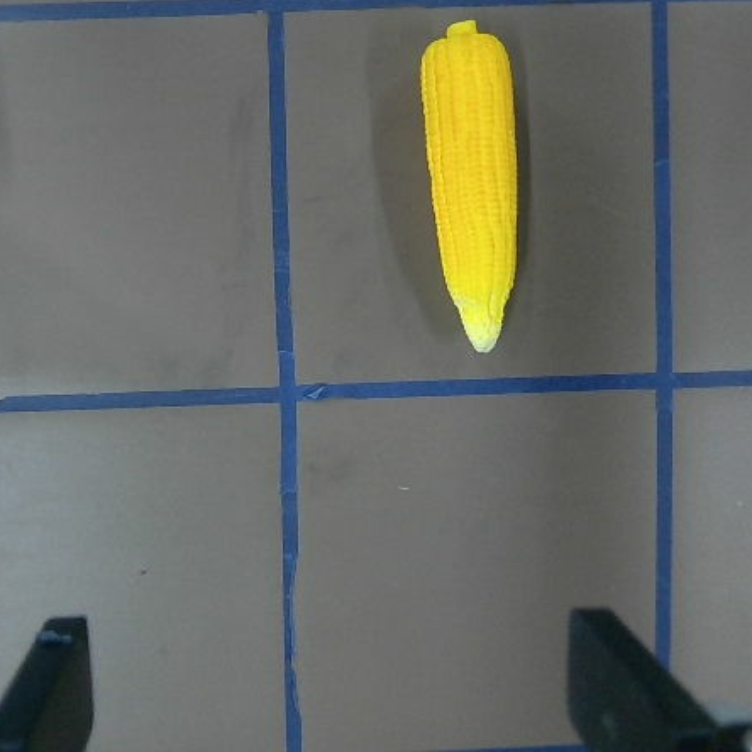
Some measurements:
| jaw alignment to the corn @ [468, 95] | right 3.8 inches, up 6.6 inches |
